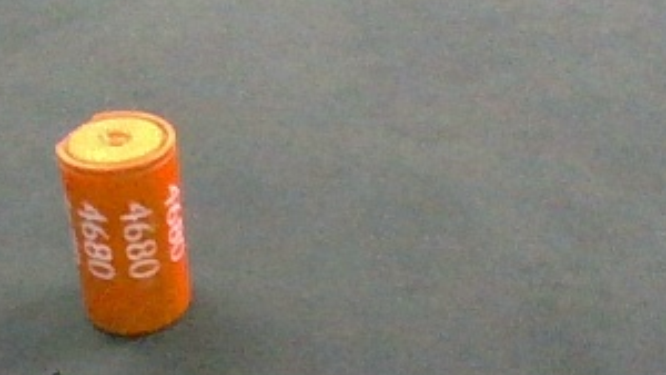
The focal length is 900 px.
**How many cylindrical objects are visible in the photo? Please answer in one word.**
One

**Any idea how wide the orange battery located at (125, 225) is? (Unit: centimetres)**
It measures about 4.4 centimeters.

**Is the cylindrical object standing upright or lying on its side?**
The cylindrical object is standing upright.

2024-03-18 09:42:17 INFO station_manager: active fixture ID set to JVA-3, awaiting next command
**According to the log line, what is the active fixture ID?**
JVA-3

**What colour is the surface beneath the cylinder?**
Dark grey

